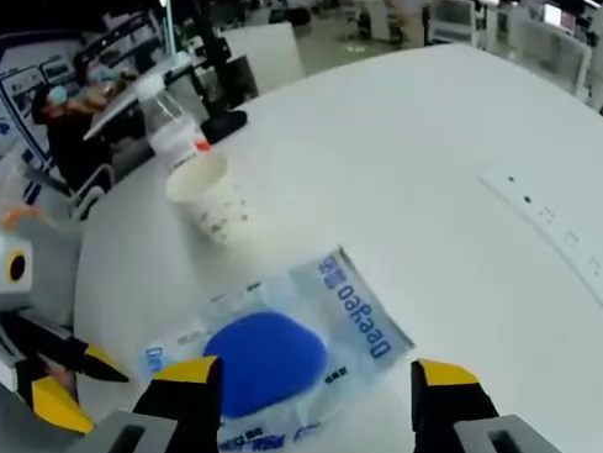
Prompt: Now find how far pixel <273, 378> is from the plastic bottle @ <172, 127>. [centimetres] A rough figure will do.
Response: My estimate is 25 cm.

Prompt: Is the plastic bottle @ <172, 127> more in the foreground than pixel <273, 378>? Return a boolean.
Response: false

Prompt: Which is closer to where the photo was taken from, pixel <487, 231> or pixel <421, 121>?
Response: Pixel <487, 231>, by the look of it.

